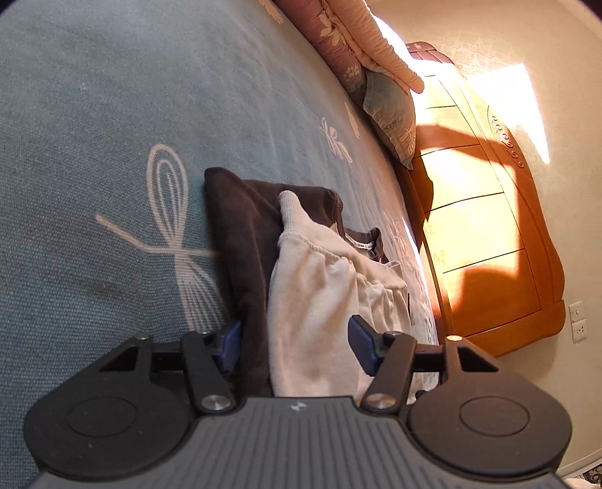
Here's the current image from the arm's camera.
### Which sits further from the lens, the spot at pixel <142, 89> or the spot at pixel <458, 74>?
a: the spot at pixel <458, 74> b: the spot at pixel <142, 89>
a: the spot at pixel <458, 74>

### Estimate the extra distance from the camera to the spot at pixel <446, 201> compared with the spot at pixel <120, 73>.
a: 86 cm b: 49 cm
a: 86 cm

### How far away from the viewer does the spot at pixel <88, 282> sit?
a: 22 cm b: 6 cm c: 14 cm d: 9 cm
d: 9 cm

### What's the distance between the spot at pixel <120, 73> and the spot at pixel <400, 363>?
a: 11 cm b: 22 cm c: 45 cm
b: 22 cm

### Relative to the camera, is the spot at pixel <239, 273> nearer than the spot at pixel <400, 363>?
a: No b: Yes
a: No

